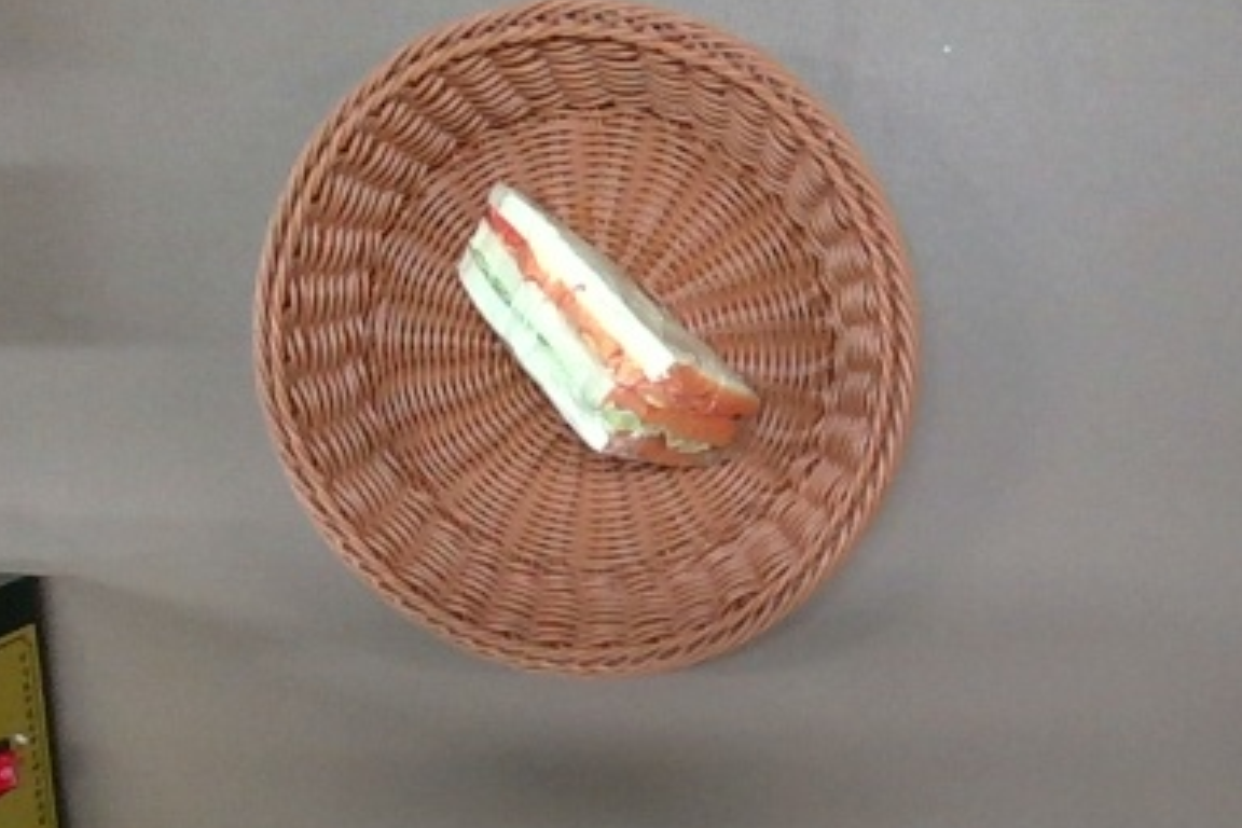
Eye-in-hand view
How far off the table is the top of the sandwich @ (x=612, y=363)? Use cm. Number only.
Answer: 12.7
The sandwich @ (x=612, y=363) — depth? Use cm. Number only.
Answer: 49.2
